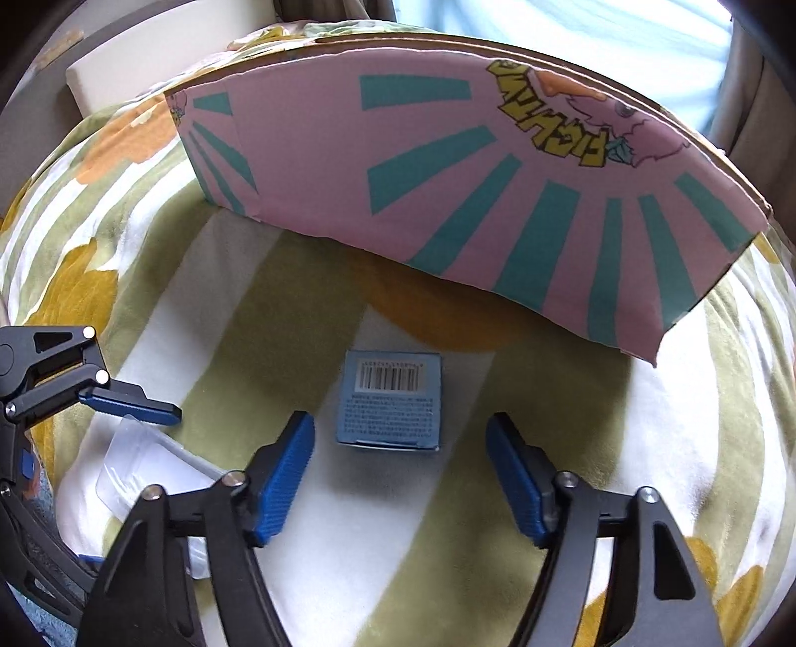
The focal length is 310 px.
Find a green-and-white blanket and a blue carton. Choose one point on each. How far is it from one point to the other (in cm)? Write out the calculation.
Green-and-white blanket: at (398, 548), depth ≈ 10.4 cm
Blue carton: at (391, 403), depth ≈ 10.8 cm
Offset across the image ≈ 6.2 cm
Depth offset = 10.8 - 10.4 = 0.4 cm
Distance = √(offset across the image² + depth offset²) = √(6.2² + 0.4²) = 6.2 cm
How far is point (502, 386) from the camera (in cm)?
12.6
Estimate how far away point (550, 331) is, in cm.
13.2
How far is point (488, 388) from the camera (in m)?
0.127
